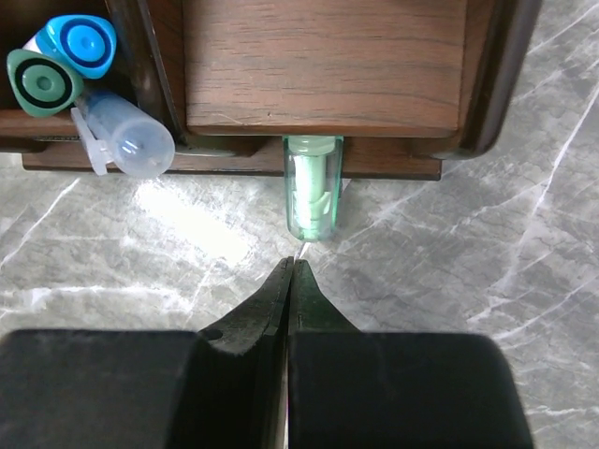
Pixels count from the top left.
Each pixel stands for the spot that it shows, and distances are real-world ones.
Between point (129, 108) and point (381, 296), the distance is 14.7 cm.
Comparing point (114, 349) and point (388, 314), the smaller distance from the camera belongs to point (114, 349).
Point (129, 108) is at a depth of 7.4 cm.
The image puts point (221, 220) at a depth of 18.9 cm.
